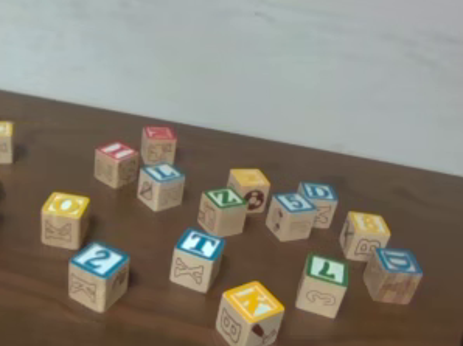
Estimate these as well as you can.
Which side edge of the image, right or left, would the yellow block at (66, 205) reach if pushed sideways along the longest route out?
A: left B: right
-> B
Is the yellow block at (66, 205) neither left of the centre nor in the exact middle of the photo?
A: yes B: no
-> B
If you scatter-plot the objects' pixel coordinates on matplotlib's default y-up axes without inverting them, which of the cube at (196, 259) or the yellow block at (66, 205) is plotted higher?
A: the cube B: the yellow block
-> A
